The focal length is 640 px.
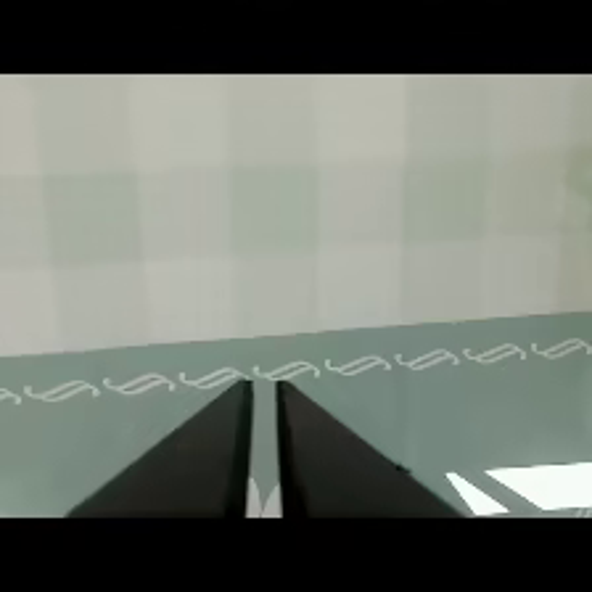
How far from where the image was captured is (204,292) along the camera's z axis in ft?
0.951

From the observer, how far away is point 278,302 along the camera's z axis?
29.5 centimetres

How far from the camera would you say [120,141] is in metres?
0.267

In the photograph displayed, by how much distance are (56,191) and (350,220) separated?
128 millimetres

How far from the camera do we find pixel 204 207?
27.9cm

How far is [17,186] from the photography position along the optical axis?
26.7 centimetres

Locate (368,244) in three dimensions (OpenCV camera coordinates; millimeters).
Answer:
(43, -28, 292)

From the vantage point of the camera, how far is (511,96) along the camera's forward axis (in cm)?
27.8

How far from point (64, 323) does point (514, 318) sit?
0.699 feet

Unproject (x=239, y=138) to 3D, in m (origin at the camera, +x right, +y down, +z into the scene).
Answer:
(-0.016, -0.072, 0.272)

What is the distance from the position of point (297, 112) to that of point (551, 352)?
6.82 inches

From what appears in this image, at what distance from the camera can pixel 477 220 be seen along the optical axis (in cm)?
29.4

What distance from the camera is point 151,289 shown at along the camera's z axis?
0.287m

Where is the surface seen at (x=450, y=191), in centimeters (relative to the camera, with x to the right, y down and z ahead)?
(8.0, -5.2, 28.9)

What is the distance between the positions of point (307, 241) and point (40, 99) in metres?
0.127

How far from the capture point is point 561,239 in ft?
0.990

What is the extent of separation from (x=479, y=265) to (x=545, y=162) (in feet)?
0.179

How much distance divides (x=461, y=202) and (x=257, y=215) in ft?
0.307
